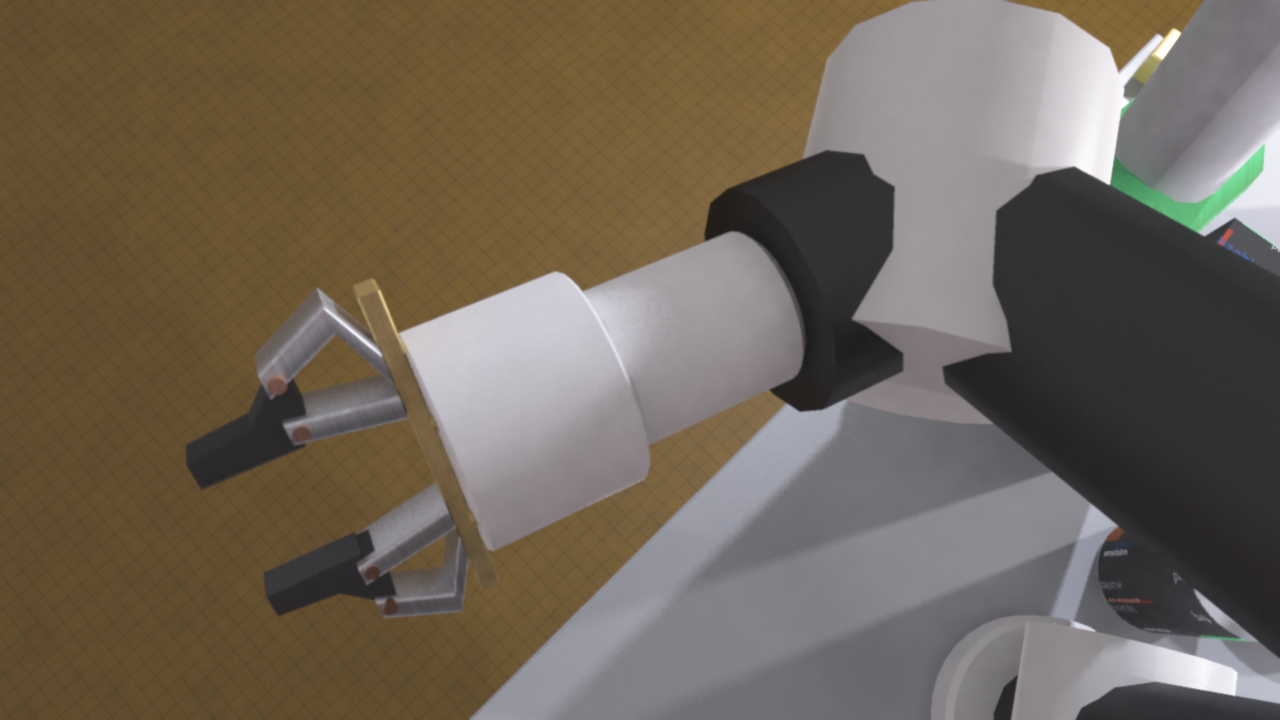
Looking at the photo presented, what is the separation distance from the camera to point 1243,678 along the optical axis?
0.57 m

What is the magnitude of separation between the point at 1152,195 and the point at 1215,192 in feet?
0.15

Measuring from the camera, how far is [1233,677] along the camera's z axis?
1.476 ft

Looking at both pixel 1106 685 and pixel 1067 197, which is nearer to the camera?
pixel 1067 197

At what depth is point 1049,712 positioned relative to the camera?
0.46 metres

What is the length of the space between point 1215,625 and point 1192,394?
1.172 ft

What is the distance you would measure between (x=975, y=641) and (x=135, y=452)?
4.467 feet

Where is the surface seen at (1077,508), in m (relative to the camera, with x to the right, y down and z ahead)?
(0.296, 0.100, 0.601)

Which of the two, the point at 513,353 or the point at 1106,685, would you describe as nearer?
the point at 513,353

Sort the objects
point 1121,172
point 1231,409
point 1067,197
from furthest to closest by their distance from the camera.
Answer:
point 1121,172 > point 1067,197 > point 1231,409

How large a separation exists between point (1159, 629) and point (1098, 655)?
0.14 m

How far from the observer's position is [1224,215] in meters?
0.65

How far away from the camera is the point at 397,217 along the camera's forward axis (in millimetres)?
1548

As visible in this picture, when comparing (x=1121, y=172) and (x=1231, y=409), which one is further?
(x=1121, y=172)

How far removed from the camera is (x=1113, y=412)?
8.84 inches

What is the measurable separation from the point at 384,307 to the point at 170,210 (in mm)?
1540

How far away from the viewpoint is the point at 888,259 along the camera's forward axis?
0.842 feet

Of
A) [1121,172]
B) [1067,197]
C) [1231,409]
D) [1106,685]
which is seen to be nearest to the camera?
[1231,409]

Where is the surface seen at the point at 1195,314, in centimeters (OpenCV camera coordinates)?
(13.6, -1.1, 21.8)

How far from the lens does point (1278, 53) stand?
394 mm

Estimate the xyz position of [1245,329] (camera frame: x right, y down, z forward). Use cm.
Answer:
(14.4, -0.7, 21.2)

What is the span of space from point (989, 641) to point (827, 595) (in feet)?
0.33

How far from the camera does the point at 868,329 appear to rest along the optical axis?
25.8 cm
